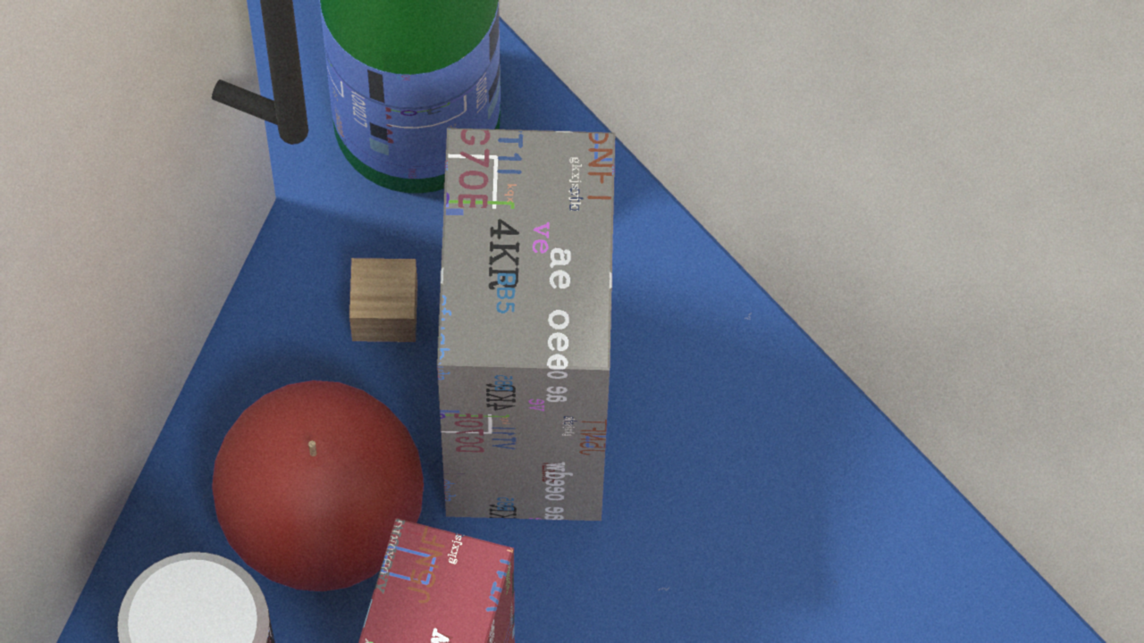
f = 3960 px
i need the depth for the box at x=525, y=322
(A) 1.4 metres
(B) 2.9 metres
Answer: A
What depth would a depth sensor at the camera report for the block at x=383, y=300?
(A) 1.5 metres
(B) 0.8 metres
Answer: A
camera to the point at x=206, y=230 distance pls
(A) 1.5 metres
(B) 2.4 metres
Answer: A
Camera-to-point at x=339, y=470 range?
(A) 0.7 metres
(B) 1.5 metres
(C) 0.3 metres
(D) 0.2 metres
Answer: B
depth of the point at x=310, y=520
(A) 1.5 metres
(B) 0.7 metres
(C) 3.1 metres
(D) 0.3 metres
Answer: A
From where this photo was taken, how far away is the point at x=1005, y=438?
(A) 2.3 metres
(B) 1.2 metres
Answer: A
